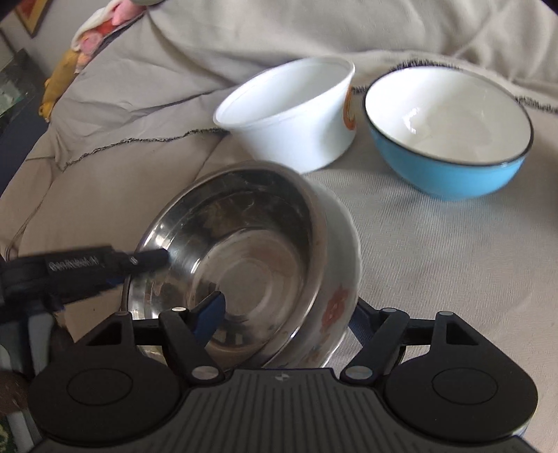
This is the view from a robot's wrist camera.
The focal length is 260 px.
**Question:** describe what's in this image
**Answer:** A black gripper is reaching toward a group of bowls, including dark, white and blue ones, sitting on a beige cloth.

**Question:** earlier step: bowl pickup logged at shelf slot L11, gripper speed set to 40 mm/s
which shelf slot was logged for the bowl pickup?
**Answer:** The pickup was logged at slot L11.

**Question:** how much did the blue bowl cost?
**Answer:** can't tell from a photo

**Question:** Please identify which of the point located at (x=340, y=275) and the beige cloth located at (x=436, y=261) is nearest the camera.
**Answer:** the point located at (x=340, y=275)

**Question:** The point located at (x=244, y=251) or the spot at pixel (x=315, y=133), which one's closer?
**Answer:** the point located at (x=244, y=251)

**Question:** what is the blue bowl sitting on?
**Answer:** It's sitting on the beige cloth.

